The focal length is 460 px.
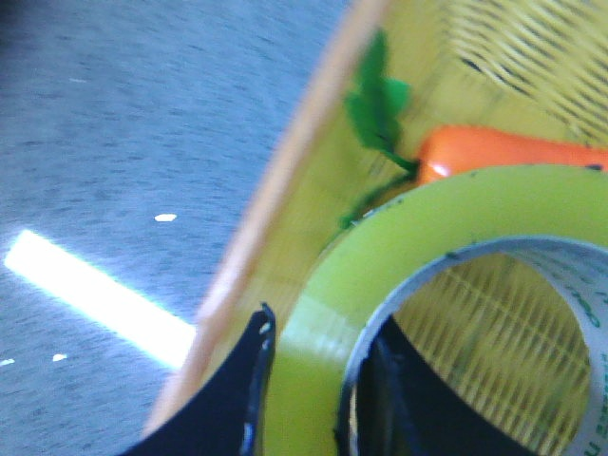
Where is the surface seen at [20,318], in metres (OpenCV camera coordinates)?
(-0.150, 0.053, 0.246)

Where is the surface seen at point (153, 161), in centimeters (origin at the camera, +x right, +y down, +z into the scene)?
(-8.4, -3.1, 25.5)

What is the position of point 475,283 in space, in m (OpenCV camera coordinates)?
(0.084, 0.033, 0.234)

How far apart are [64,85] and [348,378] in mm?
247

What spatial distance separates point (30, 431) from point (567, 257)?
0.26m

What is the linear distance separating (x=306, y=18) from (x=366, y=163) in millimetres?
103

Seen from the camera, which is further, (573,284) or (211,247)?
(211,247)

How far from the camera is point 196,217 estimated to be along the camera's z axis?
0.820 feet

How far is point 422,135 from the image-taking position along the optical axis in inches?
8.81

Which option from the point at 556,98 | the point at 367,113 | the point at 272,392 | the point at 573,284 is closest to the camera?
the point at 272,392

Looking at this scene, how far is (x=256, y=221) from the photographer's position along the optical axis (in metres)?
0.18

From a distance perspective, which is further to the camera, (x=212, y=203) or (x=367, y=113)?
(x=212, y=203)

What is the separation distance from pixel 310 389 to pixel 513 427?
0.609ft

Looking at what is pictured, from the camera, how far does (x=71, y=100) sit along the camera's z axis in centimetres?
26.0

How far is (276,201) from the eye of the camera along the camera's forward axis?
182 mm

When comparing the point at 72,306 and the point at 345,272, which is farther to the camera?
the point at 72,306

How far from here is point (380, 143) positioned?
0.20 meters

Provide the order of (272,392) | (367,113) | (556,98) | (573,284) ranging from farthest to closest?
1. (556,98)
2. (367,113)
3. (573,284)
4. (272,392)

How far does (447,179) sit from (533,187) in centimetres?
1.6

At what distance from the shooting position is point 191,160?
25.4cm

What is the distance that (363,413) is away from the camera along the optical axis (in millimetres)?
83

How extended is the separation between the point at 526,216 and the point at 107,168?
8.89 inches

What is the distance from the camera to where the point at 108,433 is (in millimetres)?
238
